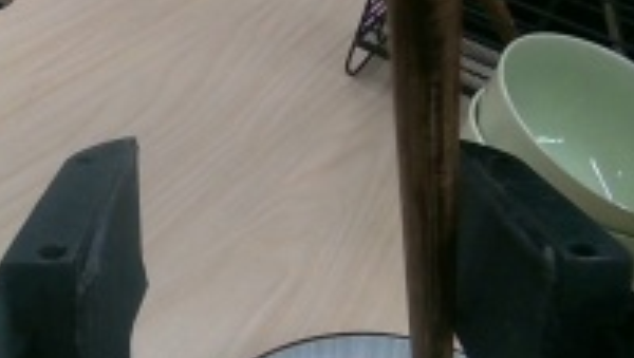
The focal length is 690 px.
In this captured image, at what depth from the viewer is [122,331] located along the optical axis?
0.09 meters

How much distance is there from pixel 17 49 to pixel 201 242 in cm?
18.3

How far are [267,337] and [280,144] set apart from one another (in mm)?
136

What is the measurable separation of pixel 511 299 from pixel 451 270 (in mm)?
10

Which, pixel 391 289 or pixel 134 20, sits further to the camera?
pixel 134 20

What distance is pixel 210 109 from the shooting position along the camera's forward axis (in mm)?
405

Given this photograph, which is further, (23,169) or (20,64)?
(20,64)

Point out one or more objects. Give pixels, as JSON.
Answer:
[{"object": "chopstick", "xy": [423, 115]}]

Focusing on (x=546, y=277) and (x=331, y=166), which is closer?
(x=546, y=277)

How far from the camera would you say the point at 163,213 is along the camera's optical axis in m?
0.33

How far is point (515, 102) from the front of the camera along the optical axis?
14.64 inches

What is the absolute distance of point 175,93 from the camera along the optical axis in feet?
1.34

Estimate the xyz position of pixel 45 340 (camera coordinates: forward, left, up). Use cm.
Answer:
(7.0, 2.8, -1.7)

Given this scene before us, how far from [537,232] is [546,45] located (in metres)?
0.31

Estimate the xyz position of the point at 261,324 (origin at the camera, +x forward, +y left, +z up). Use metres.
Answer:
(0.299, 0.025, -0.063)

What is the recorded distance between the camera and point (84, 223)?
7.6 cm

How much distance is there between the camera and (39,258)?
0.07 meters

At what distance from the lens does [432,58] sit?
0.07 meters
